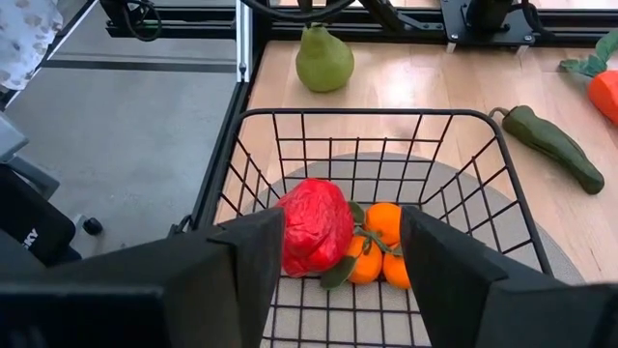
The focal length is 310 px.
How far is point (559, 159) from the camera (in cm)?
35.8
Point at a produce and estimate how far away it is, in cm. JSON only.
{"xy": [533, 130], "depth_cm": 37.1}
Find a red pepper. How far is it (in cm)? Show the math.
Position in the image: (314, 204)
Endpoints: (312, 179), (320, 271)
Apparent size = sqrt((320 - 312)**2 + (271 - 179)**2) = 92 px
Physical size ~ 8.3 cm
Depth = focal length * physical size / apparent size = 310 * 8.3 / 92 = 28.0 cm
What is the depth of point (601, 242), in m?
0.318
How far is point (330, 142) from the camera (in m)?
0.298
